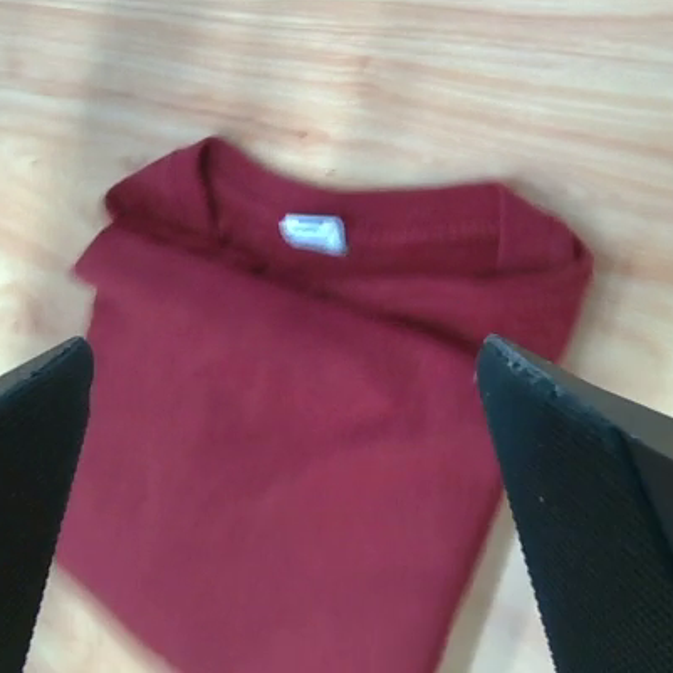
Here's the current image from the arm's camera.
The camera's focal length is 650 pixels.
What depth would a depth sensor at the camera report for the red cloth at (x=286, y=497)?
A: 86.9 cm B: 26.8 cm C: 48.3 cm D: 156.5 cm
B: 26.8 cm
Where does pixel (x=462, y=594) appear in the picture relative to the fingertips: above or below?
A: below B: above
A: below
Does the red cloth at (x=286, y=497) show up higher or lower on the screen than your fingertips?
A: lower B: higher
A: lower
